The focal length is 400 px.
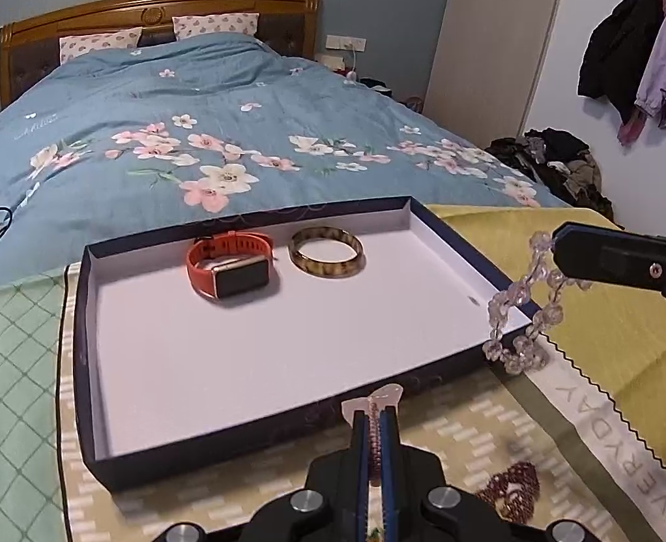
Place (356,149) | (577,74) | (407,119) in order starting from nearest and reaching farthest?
(356,149), (407,119), (577,74)

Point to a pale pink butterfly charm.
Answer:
(378,400)

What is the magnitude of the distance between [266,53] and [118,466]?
6.338 ft

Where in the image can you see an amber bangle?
(327,252)

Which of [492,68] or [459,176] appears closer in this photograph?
[459,176]

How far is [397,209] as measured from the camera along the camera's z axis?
0.388m

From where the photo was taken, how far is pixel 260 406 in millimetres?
213

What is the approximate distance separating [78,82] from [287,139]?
1.180 meters

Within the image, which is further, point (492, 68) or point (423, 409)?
point (492, 68)

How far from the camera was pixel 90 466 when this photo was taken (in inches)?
5.47

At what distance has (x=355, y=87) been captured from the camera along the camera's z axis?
1435mm

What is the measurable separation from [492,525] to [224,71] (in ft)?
5.800

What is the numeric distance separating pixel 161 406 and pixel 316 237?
0.679ft

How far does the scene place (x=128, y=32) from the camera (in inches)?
61.67

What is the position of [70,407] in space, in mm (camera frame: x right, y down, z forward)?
(-158, 74, 191)

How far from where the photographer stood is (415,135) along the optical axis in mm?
1045

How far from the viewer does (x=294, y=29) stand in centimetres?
196.2

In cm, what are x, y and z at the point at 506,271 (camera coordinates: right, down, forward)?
(16.5, -0.2, 36.1)

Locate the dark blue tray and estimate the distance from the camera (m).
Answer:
(212, 458), 0.174 m

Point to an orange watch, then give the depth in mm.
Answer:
(231,275), 274 mm

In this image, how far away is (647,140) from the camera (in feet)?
4.063
